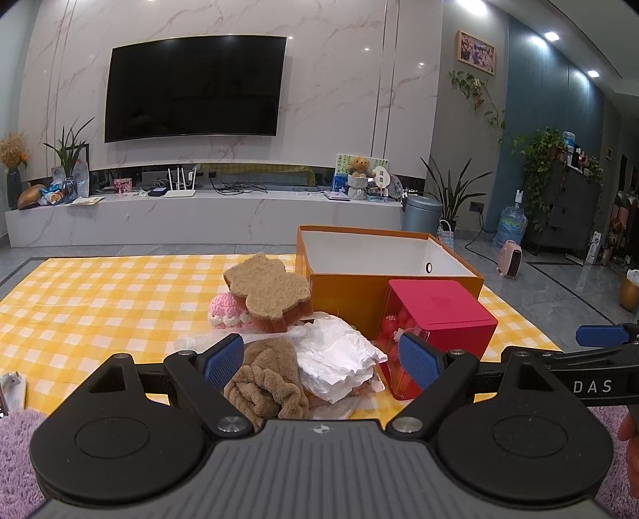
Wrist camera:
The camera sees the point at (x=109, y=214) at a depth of 1.56 meters.
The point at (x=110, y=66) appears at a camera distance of 1.26 meters.
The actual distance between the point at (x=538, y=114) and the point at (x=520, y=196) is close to 0.91 meters.
